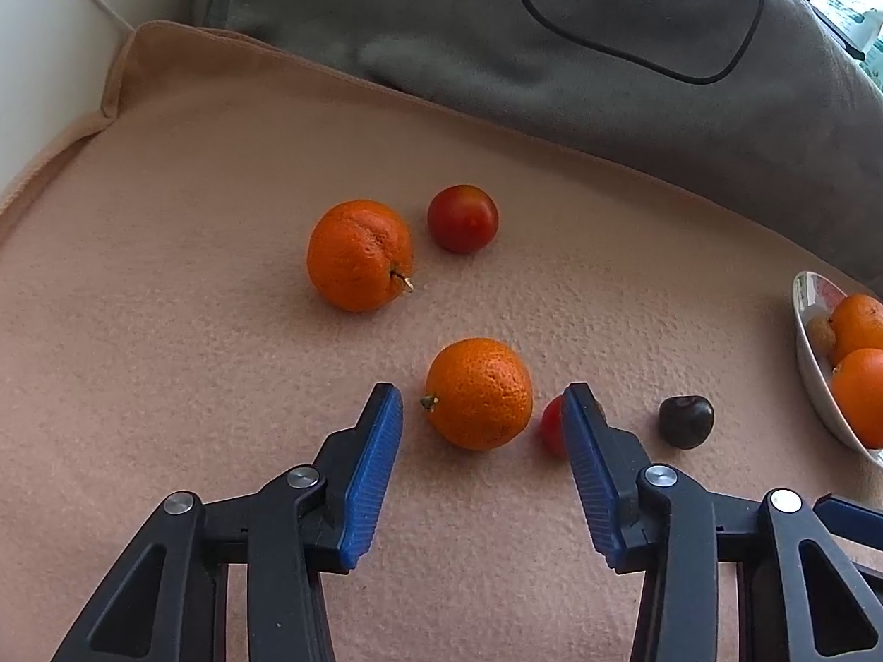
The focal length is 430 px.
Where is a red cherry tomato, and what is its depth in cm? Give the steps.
Position in the image: (461, 216)
Opposite edges: (431, 234), (494, 203)
Apparent size = √((494 − 431)² + (234 − 203)²) = 70 px
Actual size ≈ 3.1 cm
Depth = focal length × actual size / apparent size = 430 × 3.1 / 70 = 19.0 cm
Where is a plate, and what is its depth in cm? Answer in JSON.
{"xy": [814, 295], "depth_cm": 27.2}
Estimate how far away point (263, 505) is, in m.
0.064
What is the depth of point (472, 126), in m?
0.261
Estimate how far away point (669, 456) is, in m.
0.161
